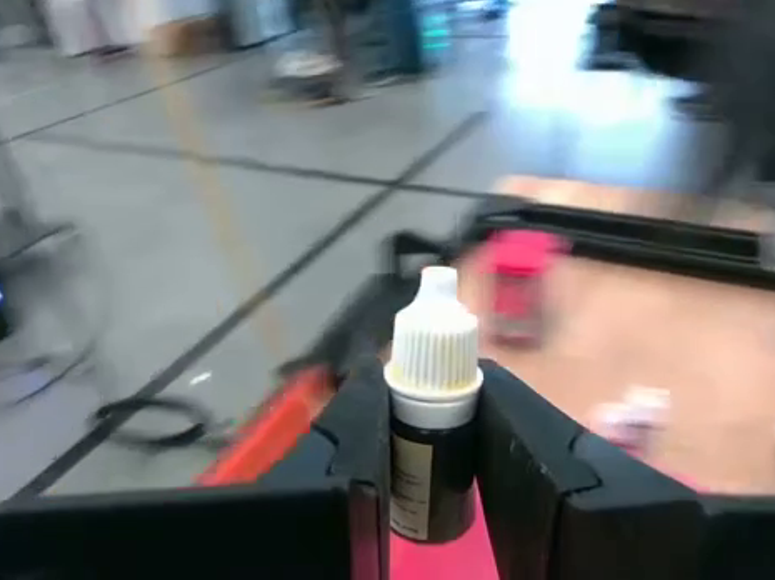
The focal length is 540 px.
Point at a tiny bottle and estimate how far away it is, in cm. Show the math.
Location: (434, 377)
Edge pixels: (434, 267), (434, 542)
Span in the image = 542 - 267 = 275 px
Physical span ≈ 4.9 cm
Distance from the camera = focal length × physical span / span in the image = 540 × 4.9 / 275 = 9.6 cm
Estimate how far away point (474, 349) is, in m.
0.093
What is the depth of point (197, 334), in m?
1.882
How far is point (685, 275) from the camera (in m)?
0.510
